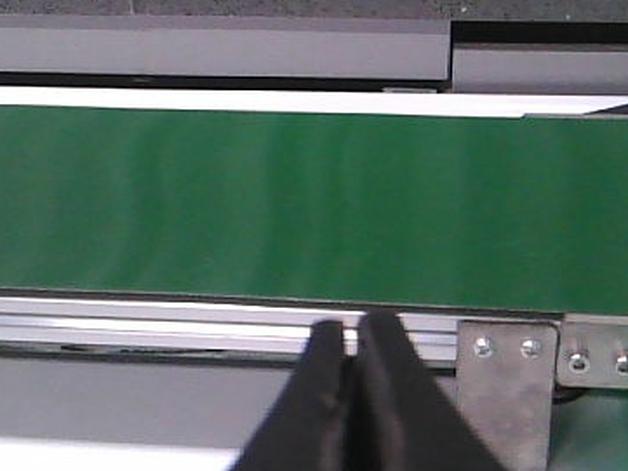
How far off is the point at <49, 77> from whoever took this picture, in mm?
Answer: Approximately 646 mm.
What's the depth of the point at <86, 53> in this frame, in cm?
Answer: I'd estimate 62.9 cm.
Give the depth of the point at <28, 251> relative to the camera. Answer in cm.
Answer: I'd estimate 33.9 cm.
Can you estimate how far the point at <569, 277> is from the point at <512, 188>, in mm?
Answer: It's about 64 mm.
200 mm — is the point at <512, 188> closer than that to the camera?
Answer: No.
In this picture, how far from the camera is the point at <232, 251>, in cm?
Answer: Around 33.4 cm.
